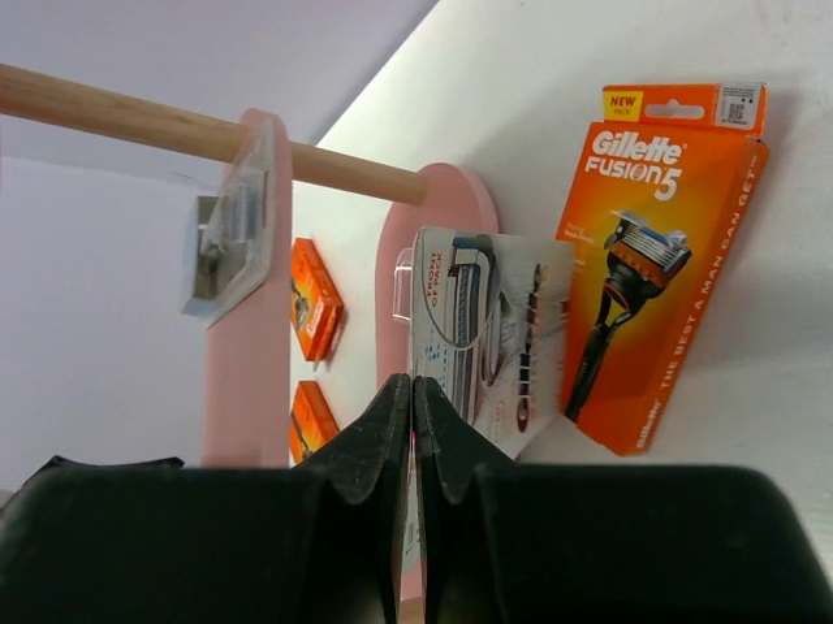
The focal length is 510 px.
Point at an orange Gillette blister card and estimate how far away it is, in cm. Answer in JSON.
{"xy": [672, 163], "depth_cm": 26.9}
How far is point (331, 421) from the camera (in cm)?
66.0
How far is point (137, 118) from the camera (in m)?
0.34
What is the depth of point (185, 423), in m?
0.86
